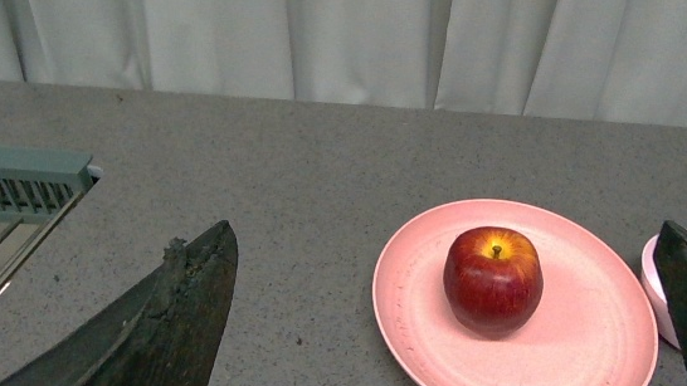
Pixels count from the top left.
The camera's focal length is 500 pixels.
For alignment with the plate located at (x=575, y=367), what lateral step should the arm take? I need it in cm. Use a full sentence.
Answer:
With respect to the gripper tips, the lateral displacement of the plate located at (x=575, y=367) is 12.8 centimetres to the right.
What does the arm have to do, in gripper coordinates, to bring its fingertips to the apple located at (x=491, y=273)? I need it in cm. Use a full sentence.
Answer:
The hand-frame displacement from the fingertips to the apple located at (x=491, y=273) is 6.0 centimetres to the right, 19.5 centimetres down and 18.9 centimetres forward.
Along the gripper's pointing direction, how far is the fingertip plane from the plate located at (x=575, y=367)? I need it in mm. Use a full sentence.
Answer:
The remaining forward travel before the fingers are even with the plate located at (x=575, y=367) is 165 millimetres.
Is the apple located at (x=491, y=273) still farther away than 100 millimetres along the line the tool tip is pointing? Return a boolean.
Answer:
True
